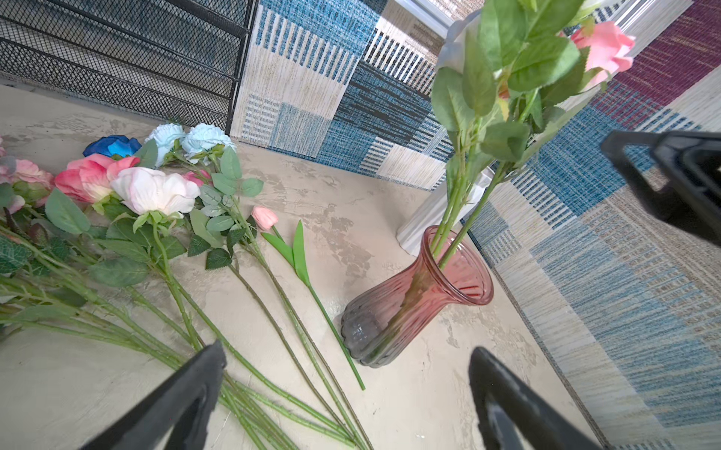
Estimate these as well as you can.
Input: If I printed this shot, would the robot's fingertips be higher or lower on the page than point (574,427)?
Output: The robot's fingertips are higher in the shot.
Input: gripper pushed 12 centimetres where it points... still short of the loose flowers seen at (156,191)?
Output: yes
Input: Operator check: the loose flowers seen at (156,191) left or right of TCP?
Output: Going by the photo, left.
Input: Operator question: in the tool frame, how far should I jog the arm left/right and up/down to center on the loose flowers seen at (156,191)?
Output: Move the gripper 23.6 centimetres left and 2.5 centimetres down.
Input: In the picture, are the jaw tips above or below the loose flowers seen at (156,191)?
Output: The jaw tips appear below the loose flowers seen at (156,191) in the picture.
